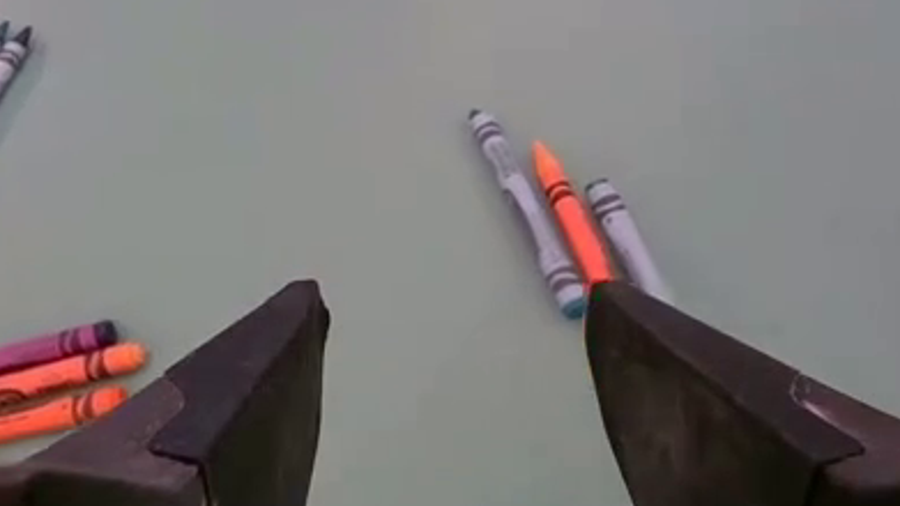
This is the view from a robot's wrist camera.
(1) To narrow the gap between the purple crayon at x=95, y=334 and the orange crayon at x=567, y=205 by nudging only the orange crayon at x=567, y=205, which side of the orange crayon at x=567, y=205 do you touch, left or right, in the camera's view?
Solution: Right
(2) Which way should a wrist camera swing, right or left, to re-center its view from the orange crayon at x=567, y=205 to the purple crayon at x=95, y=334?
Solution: Left
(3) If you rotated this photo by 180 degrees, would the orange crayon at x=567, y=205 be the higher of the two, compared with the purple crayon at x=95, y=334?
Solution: No
